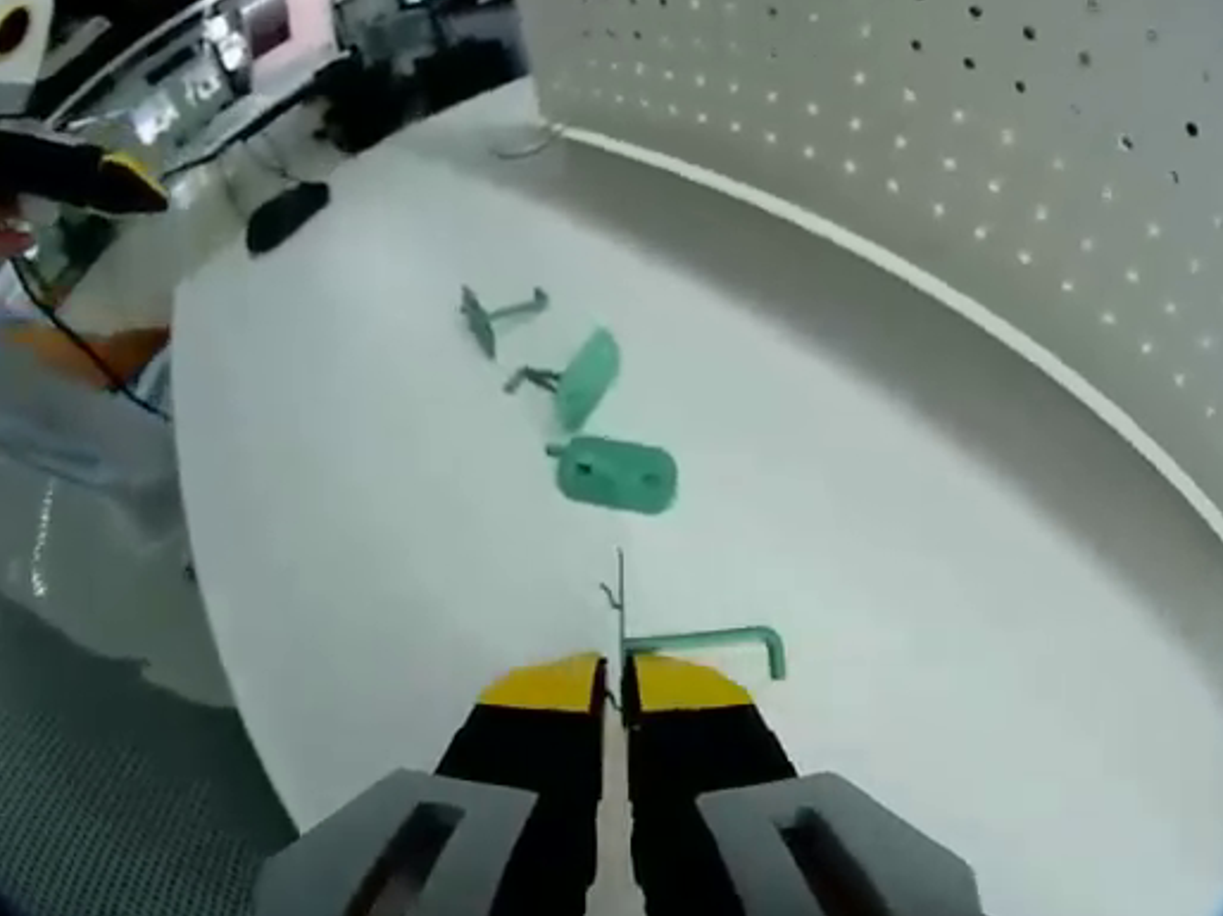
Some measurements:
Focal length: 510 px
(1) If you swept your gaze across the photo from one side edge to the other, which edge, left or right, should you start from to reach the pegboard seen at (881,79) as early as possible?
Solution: right
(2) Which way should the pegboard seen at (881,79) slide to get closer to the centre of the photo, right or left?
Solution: left
